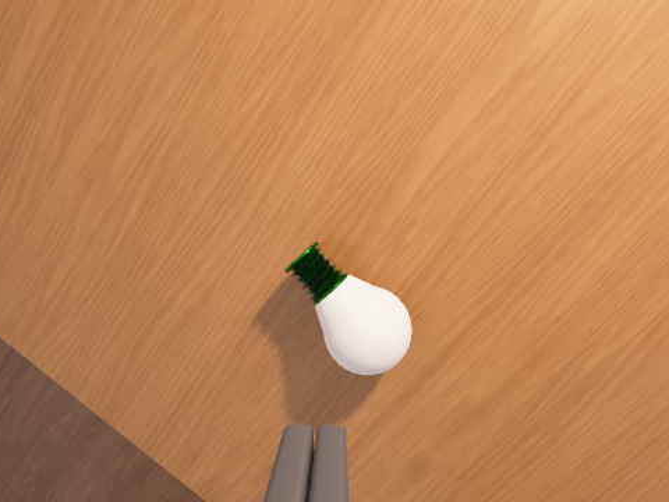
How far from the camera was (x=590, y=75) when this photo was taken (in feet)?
0.799

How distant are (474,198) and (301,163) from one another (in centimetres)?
10.2

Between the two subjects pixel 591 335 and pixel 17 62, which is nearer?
pixel 591 335

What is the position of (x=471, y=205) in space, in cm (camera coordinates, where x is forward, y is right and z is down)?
(27.0, 7.7, -2.6)

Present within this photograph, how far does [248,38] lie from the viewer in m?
0.278

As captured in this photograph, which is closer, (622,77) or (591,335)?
(622,77)

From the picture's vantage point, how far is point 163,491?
130.8 centimetres

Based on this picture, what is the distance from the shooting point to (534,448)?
0.293 metres

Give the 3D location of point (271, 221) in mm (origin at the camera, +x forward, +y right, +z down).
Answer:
(299, -38, -18)

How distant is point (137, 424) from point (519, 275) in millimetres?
281

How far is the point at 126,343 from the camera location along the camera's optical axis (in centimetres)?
34.1

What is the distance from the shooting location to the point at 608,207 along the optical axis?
0.255 meters

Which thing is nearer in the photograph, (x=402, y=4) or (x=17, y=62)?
(x=402, y=4)

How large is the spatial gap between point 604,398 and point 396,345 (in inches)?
5.21

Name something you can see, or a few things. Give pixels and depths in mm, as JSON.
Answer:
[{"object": "bulb", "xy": [354, 315], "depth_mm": 253}]

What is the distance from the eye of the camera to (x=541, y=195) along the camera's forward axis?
261mm

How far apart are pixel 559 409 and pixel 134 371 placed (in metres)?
0.280

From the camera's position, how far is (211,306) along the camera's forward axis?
1.051 ft
